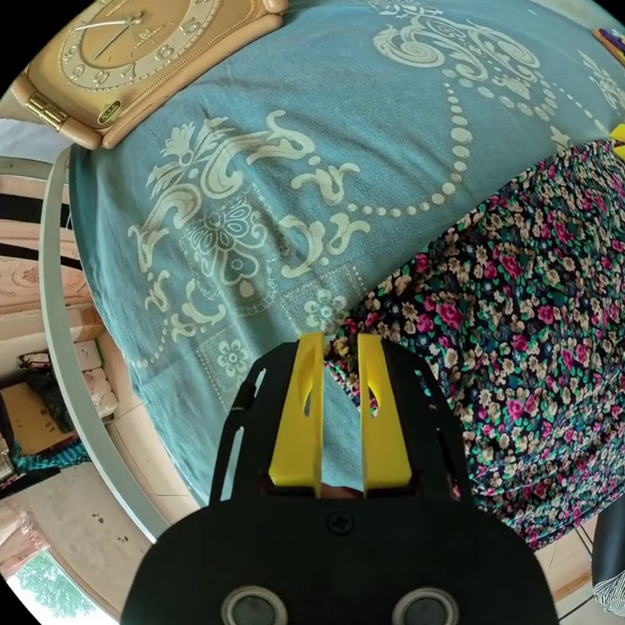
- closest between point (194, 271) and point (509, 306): point (509, 306)
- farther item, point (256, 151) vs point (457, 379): point (256, 151)
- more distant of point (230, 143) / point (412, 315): point (230, 143)
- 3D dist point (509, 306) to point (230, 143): 34 centimetres
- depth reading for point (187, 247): 26 centimetres
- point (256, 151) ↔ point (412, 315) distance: 24 centimetres
